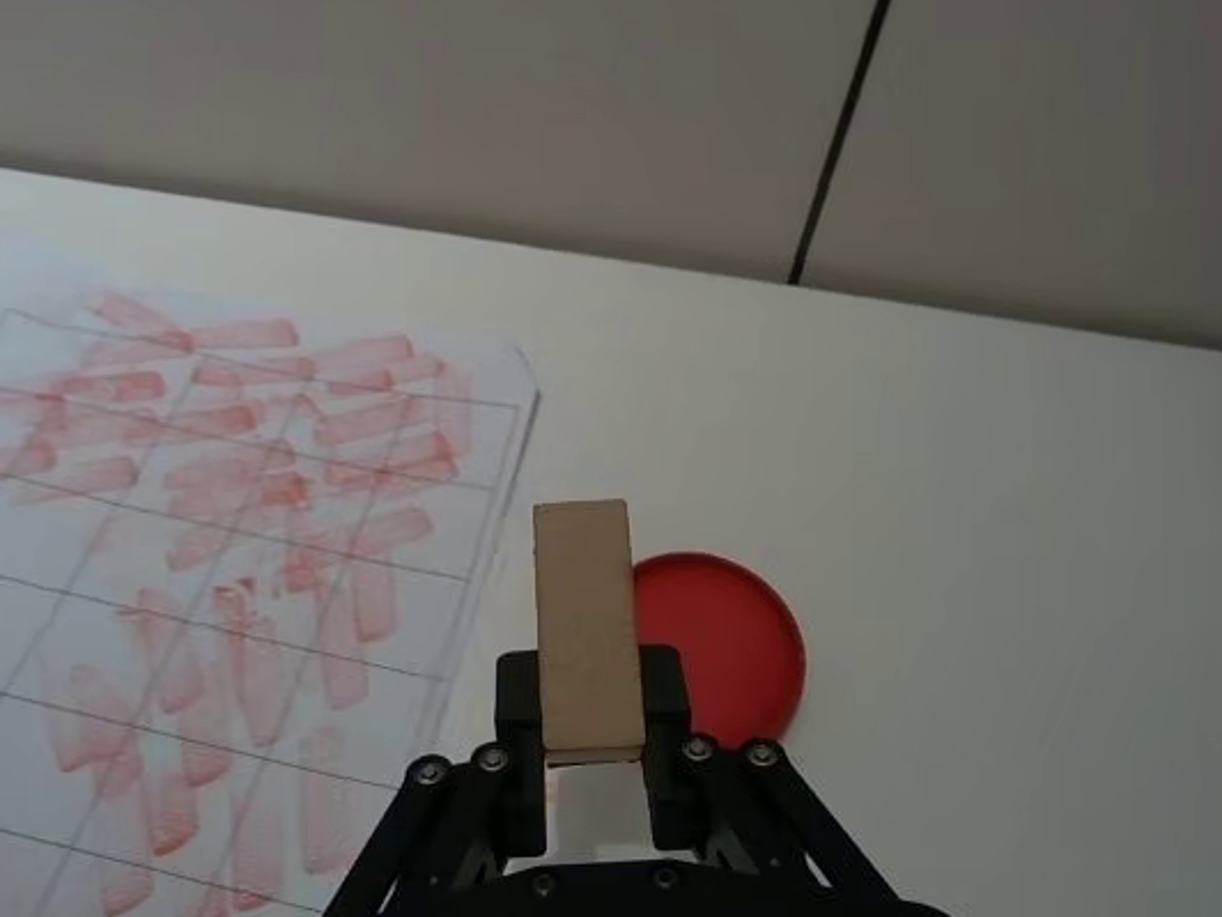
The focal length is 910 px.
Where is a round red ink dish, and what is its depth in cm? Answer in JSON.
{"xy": [743, 697], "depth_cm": 27.2}
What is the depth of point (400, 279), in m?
0.352
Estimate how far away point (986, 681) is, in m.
0.275
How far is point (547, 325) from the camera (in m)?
0.345
